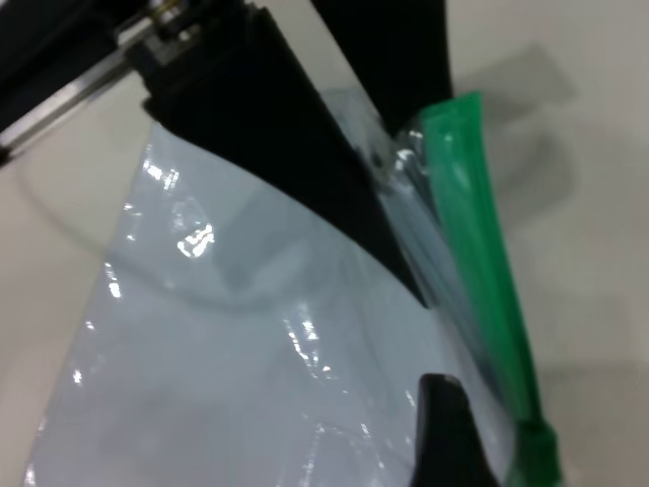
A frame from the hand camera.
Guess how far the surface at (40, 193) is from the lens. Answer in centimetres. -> 29.6 centimetres
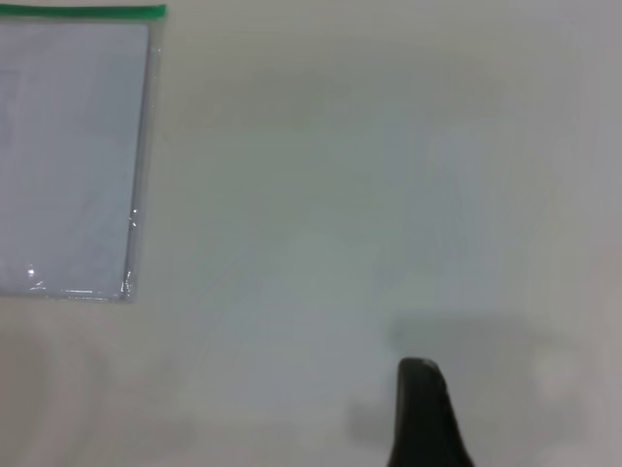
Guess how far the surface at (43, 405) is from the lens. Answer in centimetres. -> 44.3 centimetres
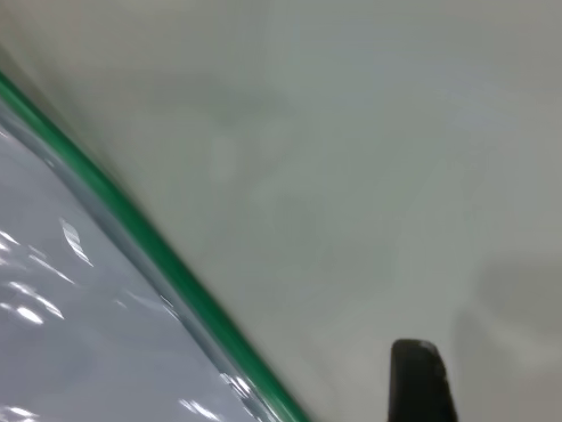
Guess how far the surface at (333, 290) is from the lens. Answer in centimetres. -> 32.9 centimetres
